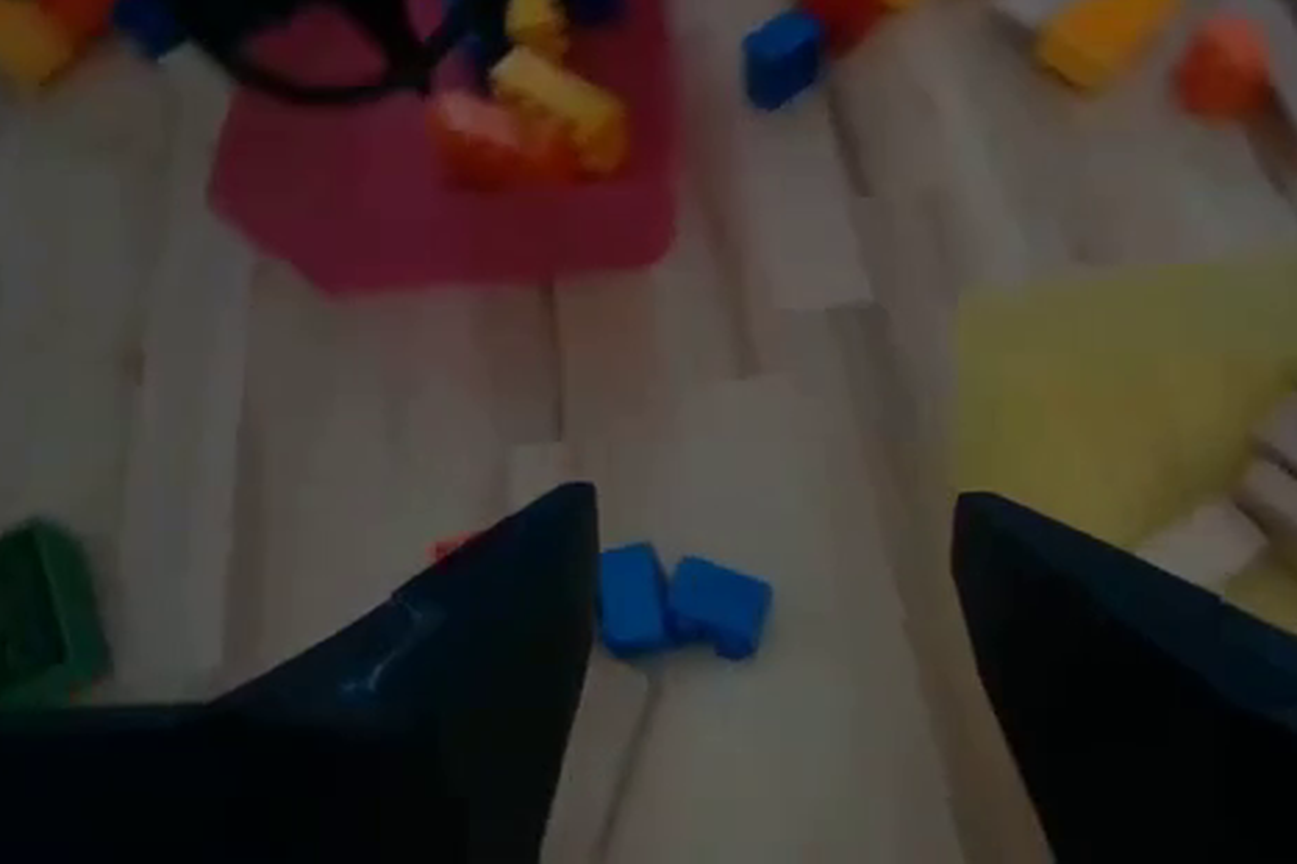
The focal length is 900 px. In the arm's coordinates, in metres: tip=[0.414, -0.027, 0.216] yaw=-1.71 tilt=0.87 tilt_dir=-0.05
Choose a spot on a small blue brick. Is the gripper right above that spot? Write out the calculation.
Small blue brick: at (679, 601)
Where the gripper would land: (801, 738)
Offset right in the image: about -0.038 m
Offset up in the image: about 0.039 m
Image right, in the arm's axes = (cos(yaw), sin(yaw)) = (cos(-1.71), sin(-1.71)) = (-0.139, -0.990)
Image up, in the arm's axes = (-sin(yaw), cos(yaw)) = (0.990, -0.139)
Move = offset right * image right + offset up * image up = -0.038 * (-0.139, -0.990) + 0.039 * (0.990, -0.139) = (0.044, 0.032) m
Target = tip + move = (0.414, -0.027) + (0.044, 0.032) = (0.458, 0.005) m
Length of the move = sqrt(0.044^2 + 0.032^2) = 0.054 m
Lined up (within 0.02 m)? 0.054 >= 0.02, so no
